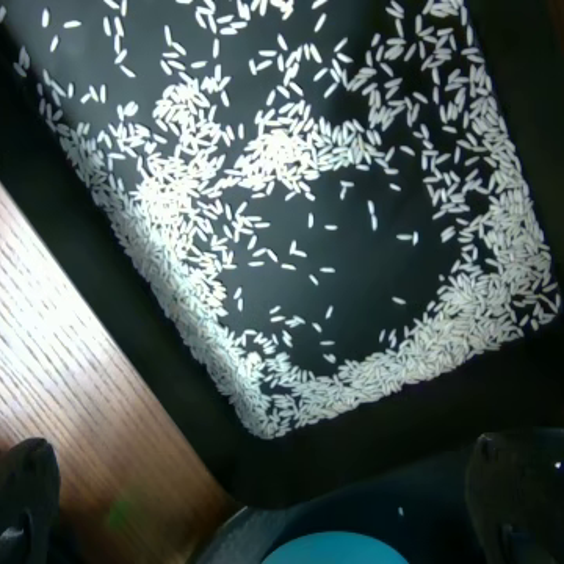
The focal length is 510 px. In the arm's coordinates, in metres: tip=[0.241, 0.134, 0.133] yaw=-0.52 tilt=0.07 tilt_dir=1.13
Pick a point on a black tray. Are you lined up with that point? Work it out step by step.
Black tray: at (550, 368)
Where the gripper would land: (266, 241)
Gap right in the picture ≈ 0.129 m
Gap up in the picture ≈ -0.053 m
Picture right, in the arm's axes = (cos(yaw), sin(yaw)) = (cos(-0.52), sin(-0.52)) = (0.868, -0.497)
Picture up, in the arm's axes = (-sin(yaw), cos(yaw)) = (0.497, 0.868)
Move = gap right × picture right + gap up × picture up = 0.129 × (0.868, -0.497) + (-0.053) × (0.497, 0.868) = (0.086, -0.110) m
New position = tip + move = (0.241, 0.134) + (0.086, -0.110) = (0.327, 0.024) m
Length of the move = √(0.086² + (-0.110)²) = 0.140 m
Lined up (within 0.02 m)? 0.140 ≥ 0.02, so no
